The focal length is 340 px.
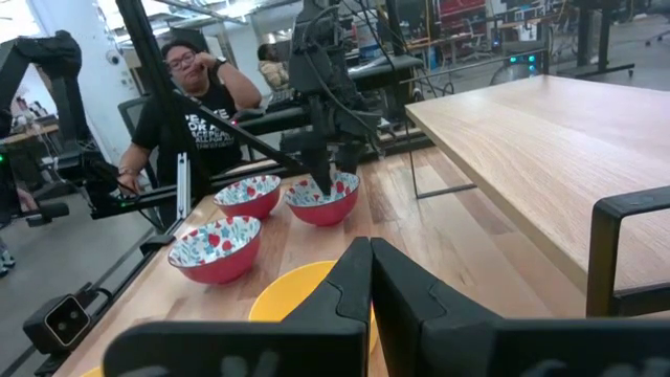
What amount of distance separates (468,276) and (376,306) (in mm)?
299

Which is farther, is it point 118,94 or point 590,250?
point 118,94

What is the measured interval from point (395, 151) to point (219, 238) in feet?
1.426

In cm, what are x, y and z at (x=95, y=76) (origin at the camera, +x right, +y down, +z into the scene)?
(-260.3, -123.4, 363.7)

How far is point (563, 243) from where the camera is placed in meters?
0.151

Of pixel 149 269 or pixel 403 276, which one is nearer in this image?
pixel 403 276

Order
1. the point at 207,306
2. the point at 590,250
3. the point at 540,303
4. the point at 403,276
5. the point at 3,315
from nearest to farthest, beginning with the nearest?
1. the point at 403,276
2. the point at 590,250
3. the point at 540,303
4. the point at 207,306
5. the point at 3,315

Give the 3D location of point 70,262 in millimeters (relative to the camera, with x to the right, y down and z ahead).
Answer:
(-2064, 556, 2609)

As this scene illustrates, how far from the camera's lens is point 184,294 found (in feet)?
1.434

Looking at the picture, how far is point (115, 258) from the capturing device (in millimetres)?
2511

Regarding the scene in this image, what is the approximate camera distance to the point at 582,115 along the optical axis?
0.289 metres

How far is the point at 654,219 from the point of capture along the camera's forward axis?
0.151m

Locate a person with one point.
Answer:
[195, 91]

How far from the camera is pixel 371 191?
603 millimetres

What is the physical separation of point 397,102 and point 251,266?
3.052 feet

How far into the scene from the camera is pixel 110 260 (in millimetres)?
2489

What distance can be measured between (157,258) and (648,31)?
19.973ft

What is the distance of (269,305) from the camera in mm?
322
